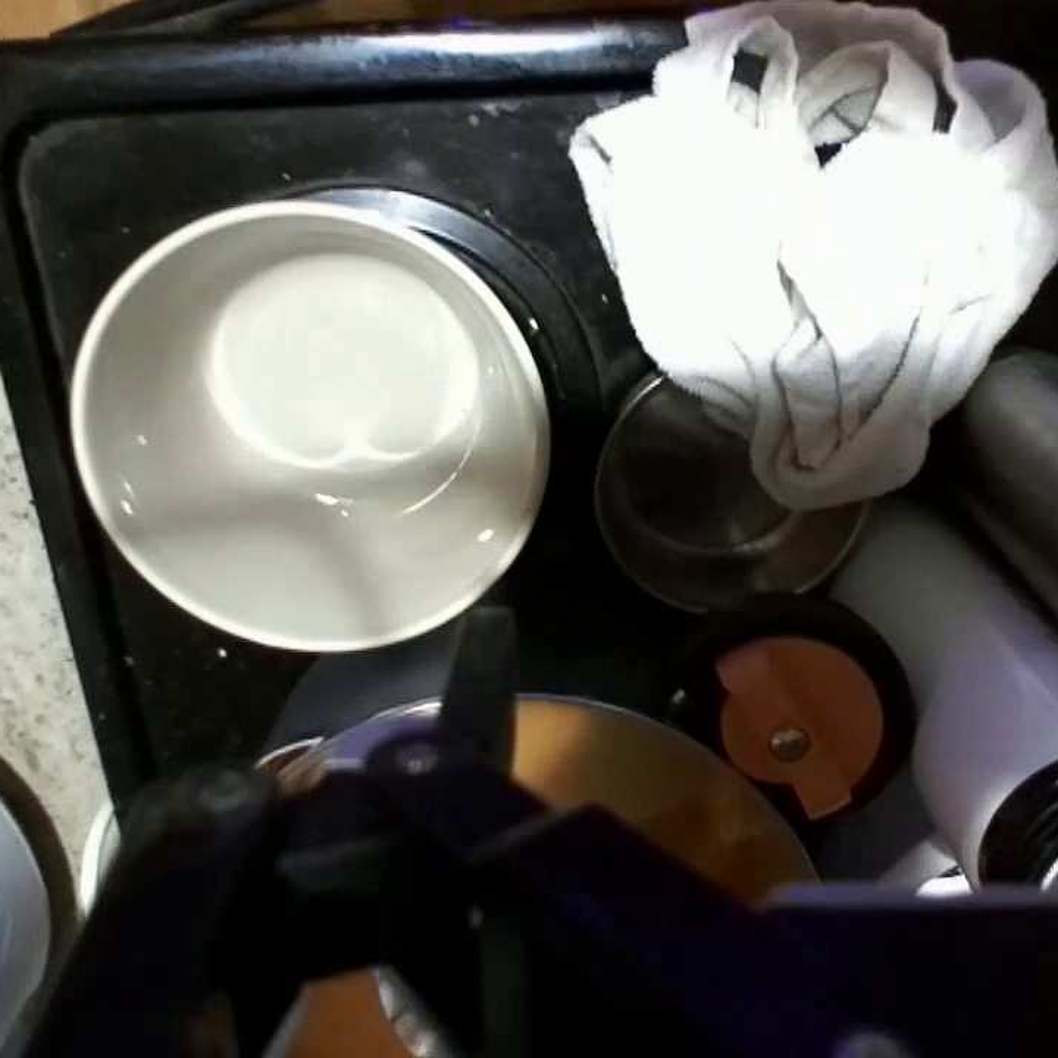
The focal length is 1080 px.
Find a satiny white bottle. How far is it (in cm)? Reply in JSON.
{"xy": [982, 691], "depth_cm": 33.9}
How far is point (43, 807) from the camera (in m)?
0.563
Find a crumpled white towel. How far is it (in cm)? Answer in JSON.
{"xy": [817, 252], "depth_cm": 34.6}
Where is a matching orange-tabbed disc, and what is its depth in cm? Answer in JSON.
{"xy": [800, 723], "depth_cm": 34.3}
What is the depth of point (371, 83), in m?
0.400
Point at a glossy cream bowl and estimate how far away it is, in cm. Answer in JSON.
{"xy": [299, 484], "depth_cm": 43.2}
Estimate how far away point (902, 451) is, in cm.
37.0
